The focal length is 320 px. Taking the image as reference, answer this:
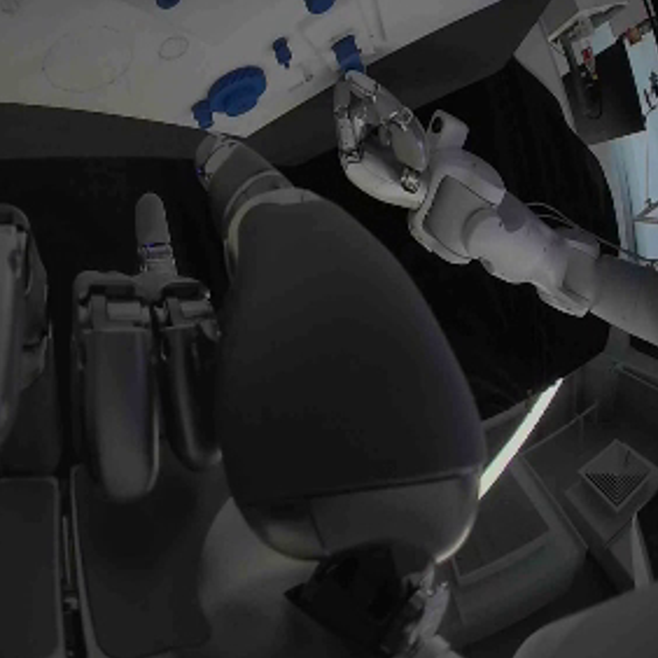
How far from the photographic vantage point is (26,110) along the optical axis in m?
0.13

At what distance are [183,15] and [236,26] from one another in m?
0.04

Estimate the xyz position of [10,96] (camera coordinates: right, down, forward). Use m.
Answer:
(-0.204, -0.116, 0.104)

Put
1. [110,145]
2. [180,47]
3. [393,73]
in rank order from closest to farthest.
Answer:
[180,47] → [110,145] → [393,73]

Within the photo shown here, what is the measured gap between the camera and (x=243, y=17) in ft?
0.50

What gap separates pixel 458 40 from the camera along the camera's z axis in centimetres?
37.2

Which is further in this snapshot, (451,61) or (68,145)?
(451,61)

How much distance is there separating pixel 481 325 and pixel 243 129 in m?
1.09

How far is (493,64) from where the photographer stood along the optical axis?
54.5 centimetres

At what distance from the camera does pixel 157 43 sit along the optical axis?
0.15 metres

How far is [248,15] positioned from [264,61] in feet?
0.33

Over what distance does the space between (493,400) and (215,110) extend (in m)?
1.34

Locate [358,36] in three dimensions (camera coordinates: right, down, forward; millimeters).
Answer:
(44, -222, 254)

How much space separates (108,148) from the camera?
0.25 m

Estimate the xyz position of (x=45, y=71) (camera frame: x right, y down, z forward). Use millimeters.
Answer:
(-171, -125, 108)

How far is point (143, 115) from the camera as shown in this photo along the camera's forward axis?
0.23 metres

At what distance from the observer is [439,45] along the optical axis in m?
0.37

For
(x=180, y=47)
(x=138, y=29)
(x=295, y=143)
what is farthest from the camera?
(x=295, y=143)

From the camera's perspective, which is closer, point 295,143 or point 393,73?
point 393,73

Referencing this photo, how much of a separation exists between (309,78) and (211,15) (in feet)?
0.61

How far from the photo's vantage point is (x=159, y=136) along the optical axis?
289mm

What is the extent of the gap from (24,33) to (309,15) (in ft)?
0.70
